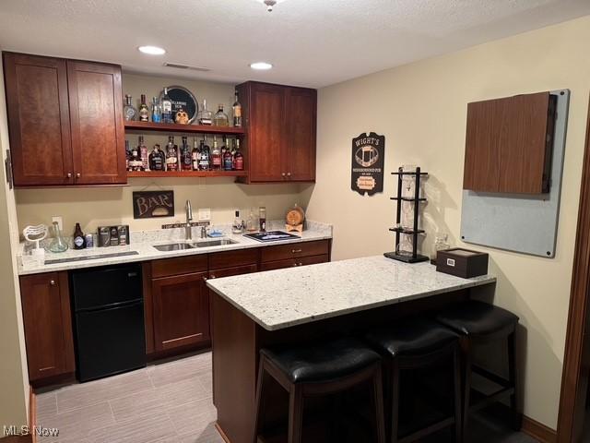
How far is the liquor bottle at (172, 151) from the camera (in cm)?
358.0
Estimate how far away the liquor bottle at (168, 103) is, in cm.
349.6
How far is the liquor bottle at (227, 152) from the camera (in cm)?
383.0
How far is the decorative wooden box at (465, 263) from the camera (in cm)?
256.1
